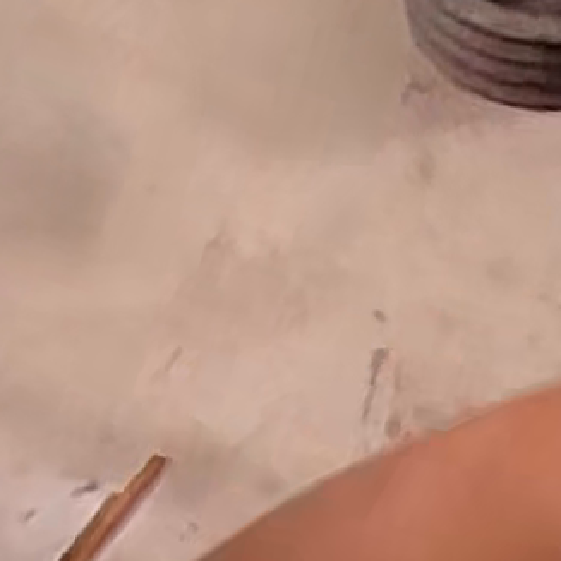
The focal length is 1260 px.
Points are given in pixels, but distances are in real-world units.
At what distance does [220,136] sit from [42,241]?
0.429 feet

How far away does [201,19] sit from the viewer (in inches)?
33.61

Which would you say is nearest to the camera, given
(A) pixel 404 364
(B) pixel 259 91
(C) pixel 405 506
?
(C) pixel 405 506

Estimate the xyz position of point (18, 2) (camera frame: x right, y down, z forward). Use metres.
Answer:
(-0.177, -0.189, 0.874)

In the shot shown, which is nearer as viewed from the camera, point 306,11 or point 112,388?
point 112,388

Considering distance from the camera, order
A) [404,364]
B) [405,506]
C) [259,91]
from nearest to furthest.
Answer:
1. [405,506]
2. [404,364]
3. [259,91]

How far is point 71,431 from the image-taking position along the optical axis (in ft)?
2.312

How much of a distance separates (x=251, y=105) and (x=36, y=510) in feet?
0.963

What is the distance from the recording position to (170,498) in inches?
26.46

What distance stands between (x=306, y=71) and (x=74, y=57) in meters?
0.153

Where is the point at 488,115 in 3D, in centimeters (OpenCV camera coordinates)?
(13.1, -10.4, 78.6)

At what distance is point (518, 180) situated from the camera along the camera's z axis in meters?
0.765

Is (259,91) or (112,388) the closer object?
(112,388)

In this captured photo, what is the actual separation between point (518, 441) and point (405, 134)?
47.8cm

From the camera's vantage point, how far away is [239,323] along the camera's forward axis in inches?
28.74

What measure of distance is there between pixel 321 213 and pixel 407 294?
0.078 m

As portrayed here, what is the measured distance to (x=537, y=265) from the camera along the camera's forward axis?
727 millimetres

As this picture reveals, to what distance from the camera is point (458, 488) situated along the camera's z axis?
1.087 feet

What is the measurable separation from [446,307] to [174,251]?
166 mm

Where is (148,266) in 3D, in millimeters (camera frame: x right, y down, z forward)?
(-77, -8, 752)

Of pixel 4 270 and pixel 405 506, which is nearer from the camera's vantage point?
pixel 405 506

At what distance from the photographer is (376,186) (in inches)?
30.50

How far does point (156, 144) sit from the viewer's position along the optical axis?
80.7cm
